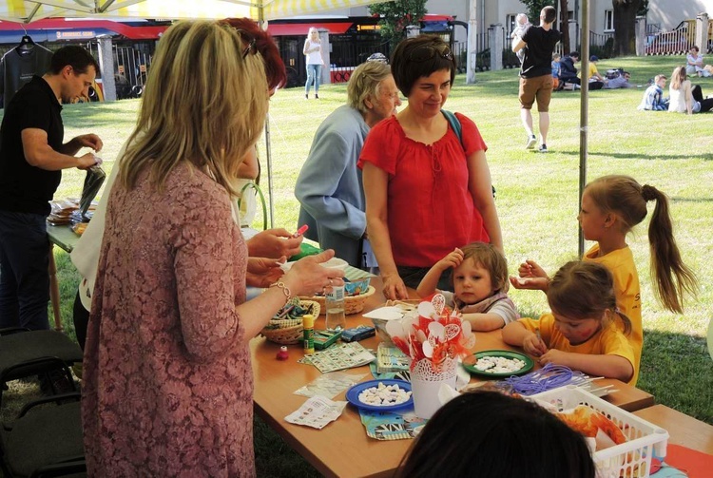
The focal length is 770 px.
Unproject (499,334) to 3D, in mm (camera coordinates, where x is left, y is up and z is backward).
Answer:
(-469, -312, -2531)

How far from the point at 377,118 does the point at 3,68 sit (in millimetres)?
4289

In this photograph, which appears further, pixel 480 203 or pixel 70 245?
pixel 70 245

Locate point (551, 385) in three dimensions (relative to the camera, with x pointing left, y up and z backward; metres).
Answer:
(-0.51, -0.38, -2.02)

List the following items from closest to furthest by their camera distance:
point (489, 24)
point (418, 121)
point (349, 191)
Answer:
point (418, 121), point (349, 191), point (489, 24)

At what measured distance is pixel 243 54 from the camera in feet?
5.52

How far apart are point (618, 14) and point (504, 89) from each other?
8.75 m

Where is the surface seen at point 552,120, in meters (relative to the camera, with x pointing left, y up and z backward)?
(-3.26, 1.97, -12.81)

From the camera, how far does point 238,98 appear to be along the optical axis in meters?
1.65

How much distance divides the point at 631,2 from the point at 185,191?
962 inches

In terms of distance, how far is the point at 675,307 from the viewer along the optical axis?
2535mm

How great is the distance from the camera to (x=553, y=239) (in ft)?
22.1

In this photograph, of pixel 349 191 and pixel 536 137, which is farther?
pixel 536 137

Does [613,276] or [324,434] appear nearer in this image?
[324,434]

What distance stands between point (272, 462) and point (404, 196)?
1.38 metres

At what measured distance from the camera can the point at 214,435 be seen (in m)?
1.69

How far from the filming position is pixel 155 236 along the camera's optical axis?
5.18 feet

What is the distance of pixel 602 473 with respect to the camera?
1.53 meters

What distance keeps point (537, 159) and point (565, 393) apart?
28.1 feet

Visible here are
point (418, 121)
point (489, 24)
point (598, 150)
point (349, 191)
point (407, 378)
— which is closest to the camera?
point (407, 378)

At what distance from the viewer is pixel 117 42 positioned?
1942cm

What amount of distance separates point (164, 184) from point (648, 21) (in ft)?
97.8

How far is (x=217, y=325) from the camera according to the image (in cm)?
157
